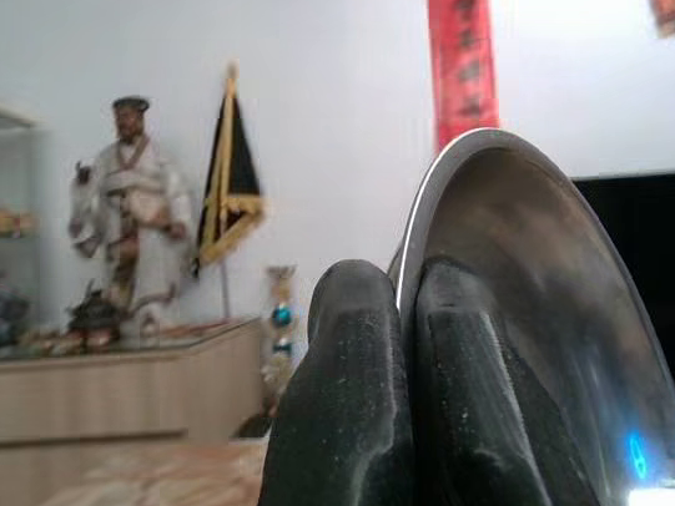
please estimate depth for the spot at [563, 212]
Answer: 19.3 centimetres
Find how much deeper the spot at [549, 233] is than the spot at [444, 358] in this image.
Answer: 12.8 centimetres
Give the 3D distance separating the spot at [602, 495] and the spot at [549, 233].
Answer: 10.4 centimetres
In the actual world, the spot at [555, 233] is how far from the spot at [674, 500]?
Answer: 10.8 centimetres
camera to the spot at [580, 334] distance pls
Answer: 20.4 centimetres
